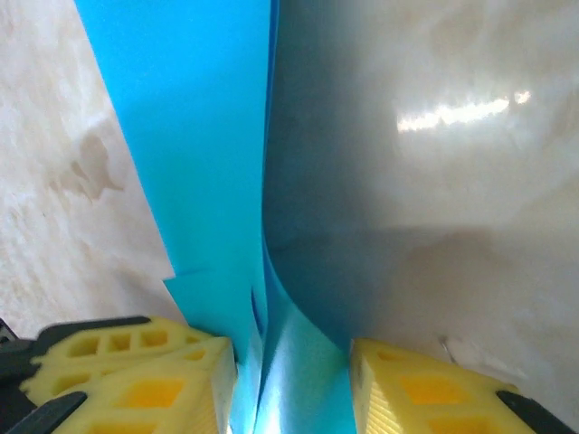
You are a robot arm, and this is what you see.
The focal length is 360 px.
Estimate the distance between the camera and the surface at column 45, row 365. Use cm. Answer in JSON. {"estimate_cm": 11.7}
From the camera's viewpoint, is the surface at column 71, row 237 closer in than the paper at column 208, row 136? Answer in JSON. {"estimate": false}
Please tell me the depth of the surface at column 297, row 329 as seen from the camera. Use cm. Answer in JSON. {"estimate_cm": 10.6}
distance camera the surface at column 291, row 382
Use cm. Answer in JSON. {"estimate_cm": 11.2}
